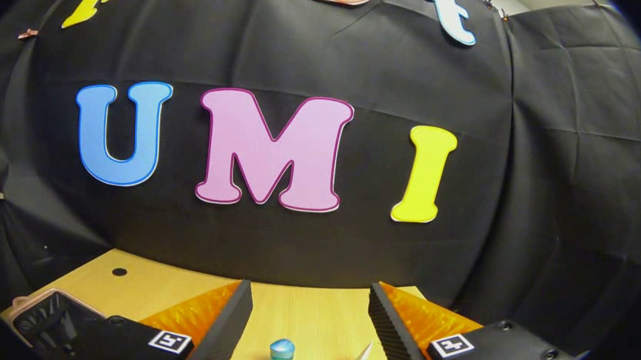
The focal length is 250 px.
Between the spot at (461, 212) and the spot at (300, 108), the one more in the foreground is the spot at (300, 108).
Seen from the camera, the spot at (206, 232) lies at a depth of 61 centimeters.
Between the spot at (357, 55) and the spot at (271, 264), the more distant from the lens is the spot at (271, 264).
